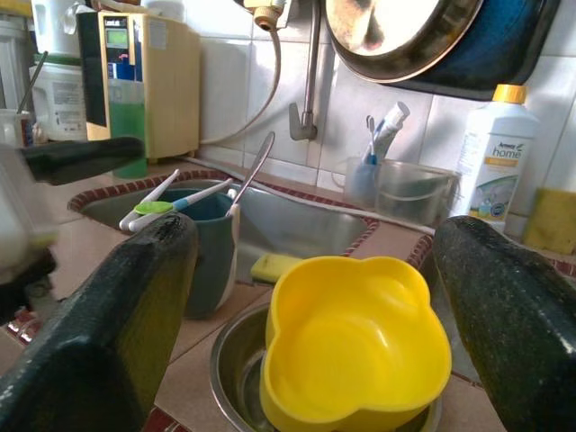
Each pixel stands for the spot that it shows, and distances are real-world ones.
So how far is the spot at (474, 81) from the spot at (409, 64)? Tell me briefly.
It's about 0.099 m.

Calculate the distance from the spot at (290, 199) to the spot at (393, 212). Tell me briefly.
Approximately 0.200 m.

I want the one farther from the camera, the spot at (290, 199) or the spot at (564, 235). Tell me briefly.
The farther one is the spot at (290, 199).

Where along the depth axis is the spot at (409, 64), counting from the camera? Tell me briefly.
Somewhere near 0.564 m.

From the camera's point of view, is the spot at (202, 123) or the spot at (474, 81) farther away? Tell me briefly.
My answer is the spot at (202, 123).

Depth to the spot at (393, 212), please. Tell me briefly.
The depth is 0.573 m.

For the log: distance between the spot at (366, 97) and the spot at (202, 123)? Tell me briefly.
My estimate is 0.406 m.

